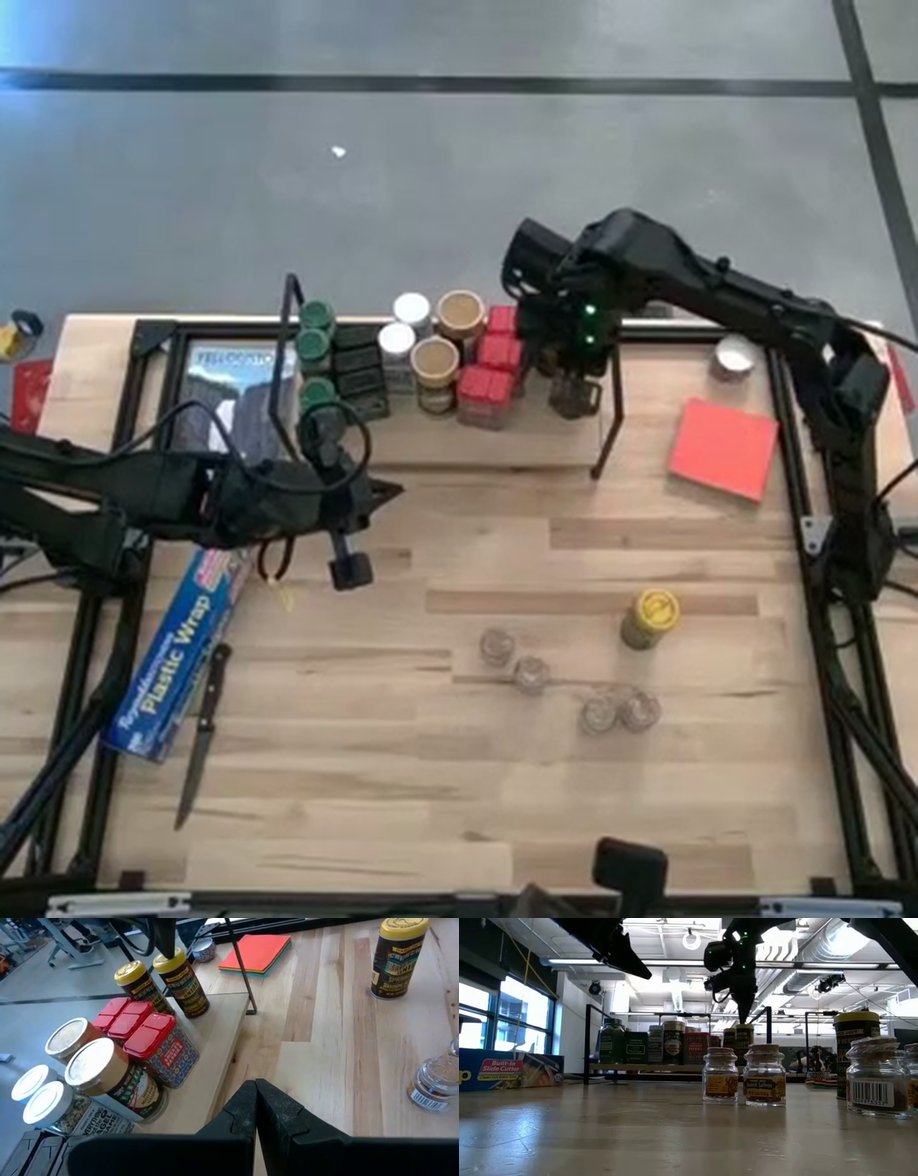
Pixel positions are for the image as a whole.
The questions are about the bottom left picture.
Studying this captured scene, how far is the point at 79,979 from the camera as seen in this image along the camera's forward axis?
304.8 cm

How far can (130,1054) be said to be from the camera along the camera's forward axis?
0.27 metres

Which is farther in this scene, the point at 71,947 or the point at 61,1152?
the point at 71,947

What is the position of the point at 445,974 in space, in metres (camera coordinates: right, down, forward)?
(0.323, -0.112, 0.347)

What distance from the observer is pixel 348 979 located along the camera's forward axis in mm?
404

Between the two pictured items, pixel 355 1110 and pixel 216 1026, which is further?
pixel 216 1026

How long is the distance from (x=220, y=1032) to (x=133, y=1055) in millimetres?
136

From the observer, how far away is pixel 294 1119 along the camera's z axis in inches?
2.57

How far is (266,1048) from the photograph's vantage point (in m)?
0.37

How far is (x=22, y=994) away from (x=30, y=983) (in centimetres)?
31.1

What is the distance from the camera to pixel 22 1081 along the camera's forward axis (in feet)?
0.85

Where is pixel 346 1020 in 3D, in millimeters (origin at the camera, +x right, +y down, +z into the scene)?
(177, -44, 354)

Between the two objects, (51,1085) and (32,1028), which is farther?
(32,1028)

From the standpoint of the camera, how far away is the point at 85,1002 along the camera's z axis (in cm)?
260.8

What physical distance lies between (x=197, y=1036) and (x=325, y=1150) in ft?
1.11

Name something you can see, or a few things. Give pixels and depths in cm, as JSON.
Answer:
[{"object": "shelf", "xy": [219, 1036], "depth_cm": 35.4}]

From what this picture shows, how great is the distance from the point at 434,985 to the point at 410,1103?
202mm

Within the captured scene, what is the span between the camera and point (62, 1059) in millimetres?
268
